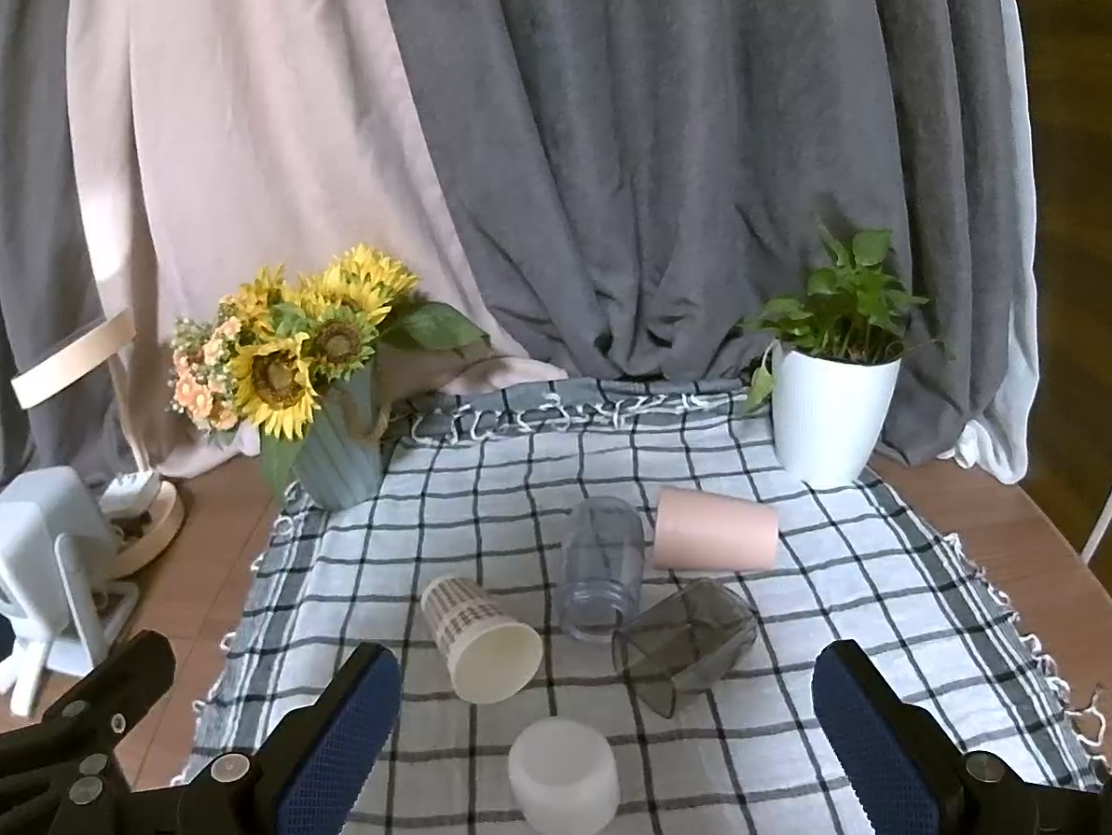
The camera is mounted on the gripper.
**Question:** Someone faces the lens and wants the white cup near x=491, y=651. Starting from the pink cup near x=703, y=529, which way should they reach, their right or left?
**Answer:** right

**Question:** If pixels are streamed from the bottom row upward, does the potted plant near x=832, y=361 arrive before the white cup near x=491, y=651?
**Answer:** no

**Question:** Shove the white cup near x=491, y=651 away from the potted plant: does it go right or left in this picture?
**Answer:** left

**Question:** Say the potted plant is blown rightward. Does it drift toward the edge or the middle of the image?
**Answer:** the edge

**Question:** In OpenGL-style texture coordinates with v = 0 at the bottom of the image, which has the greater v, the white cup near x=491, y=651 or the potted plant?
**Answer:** the potted plant

